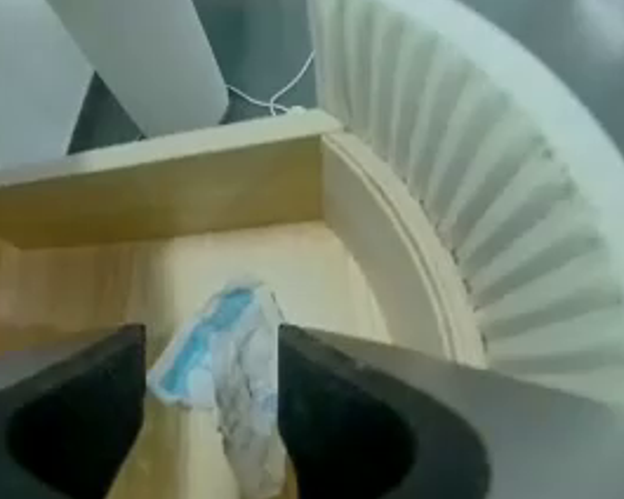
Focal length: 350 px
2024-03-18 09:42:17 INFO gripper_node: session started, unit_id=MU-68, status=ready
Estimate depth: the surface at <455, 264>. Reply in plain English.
The depth is 13.8 cm.
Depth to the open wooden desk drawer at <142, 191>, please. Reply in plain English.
Close to 18.2 cm.
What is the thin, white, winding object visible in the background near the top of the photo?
A cable or cord
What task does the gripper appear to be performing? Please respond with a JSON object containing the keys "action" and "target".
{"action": "picking up or putting down", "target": "crumpled white and blue item"}
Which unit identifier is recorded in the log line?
MU-68
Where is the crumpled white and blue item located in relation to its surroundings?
Inside a shallow wooden compartment
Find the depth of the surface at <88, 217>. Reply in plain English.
It's 20.2 cm away.
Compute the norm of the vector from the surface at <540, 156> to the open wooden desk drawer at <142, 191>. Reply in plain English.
That's roughly 18.0 cm.
